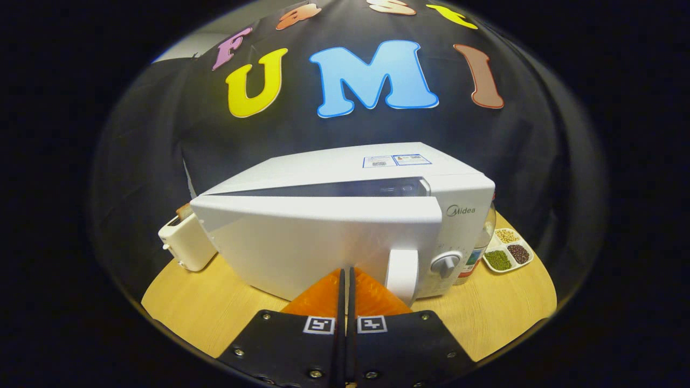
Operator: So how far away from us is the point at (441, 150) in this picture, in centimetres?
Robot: 44.9
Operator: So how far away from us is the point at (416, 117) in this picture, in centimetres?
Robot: 41.8
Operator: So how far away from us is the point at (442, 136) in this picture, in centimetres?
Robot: 42.7
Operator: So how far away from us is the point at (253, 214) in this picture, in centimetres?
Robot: 14.1
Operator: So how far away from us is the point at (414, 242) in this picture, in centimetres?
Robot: 11.7
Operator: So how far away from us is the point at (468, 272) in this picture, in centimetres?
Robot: 22.2
